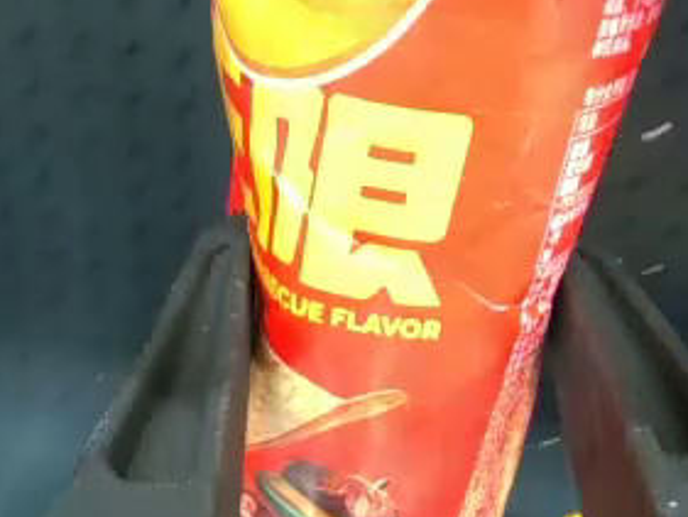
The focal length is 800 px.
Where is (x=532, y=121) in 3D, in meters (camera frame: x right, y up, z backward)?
(0.021, 0.016, -0.091)

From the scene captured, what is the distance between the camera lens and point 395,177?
9.3 centimetres

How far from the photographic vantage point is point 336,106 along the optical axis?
0.091 m

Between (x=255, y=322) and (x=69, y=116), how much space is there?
0.309m

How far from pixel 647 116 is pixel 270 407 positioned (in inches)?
11.44

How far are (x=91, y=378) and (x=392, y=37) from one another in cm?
42.2

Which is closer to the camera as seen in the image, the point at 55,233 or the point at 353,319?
the point at 353,319

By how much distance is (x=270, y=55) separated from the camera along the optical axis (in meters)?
0.091

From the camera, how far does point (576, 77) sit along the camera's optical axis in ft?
0.295

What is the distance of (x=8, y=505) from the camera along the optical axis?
1.440 feet

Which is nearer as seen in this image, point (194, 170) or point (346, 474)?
point (346, 474)

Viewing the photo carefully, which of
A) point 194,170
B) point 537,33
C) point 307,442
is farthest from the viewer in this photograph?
point 194,170

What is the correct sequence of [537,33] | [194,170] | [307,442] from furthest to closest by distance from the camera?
[194,170], [307,442], [537,33]

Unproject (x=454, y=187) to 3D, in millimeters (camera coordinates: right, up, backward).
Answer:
(13, 8, -94)

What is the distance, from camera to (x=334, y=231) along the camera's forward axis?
0.324ft

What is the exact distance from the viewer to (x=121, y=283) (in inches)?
16.96

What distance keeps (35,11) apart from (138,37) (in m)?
0.049

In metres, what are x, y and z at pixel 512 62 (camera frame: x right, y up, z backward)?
(0.018, 0.021, -0.086)

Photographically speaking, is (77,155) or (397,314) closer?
(397,314)

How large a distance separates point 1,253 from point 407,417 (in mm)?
378

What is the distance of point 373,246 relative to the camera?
98 millimetres

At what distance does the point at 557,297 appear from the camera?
117 millimetres

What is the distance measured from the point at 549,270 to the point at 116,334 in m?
0.378
